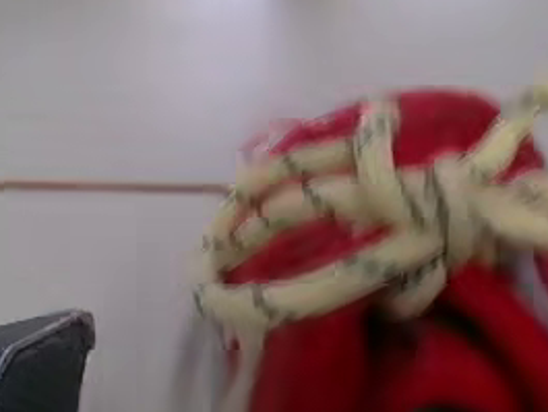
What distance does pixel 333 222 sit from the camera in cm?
11.4

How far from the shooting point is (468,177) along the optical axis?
10.8 cm

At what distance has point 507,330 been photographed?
0.330 feet

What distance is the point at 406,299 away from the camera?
0.104 meters

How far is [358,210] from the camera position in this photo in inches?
4.30

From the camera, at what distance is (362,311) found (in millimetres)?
105

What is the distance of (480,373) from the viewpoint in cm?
9.9
